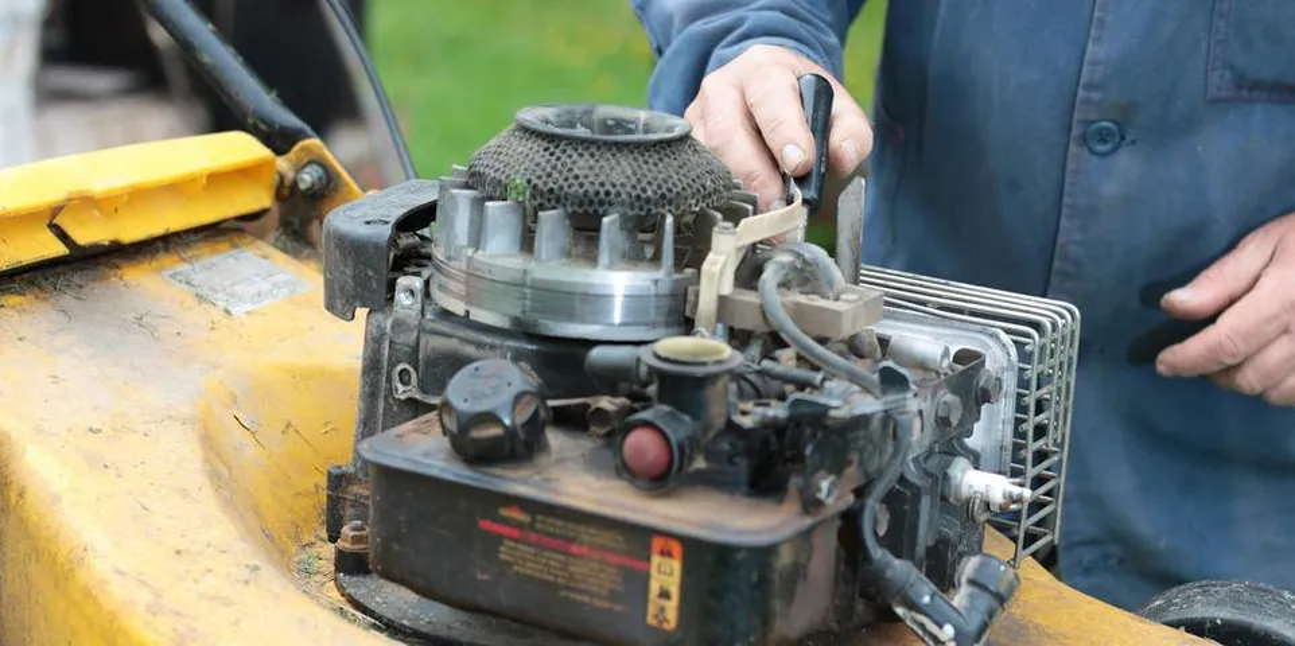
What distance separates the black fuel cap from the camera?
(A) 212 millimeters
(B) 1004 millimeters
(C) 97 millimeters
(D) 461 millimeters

(B)

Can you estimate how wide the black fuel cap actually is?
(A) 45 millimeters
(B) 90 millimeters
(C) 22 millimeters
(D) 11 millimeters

(A)

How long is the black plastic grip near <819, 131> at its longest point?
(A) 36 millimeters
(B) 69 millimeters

(B)

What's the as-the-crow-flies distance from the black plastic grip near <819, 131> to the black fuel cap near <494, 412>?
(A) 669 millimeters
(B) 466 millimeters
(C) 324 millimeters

(C)

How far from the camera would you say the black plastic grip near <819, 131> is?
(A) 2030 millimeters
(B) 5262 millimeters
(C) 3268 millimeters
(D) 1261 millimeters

(D)

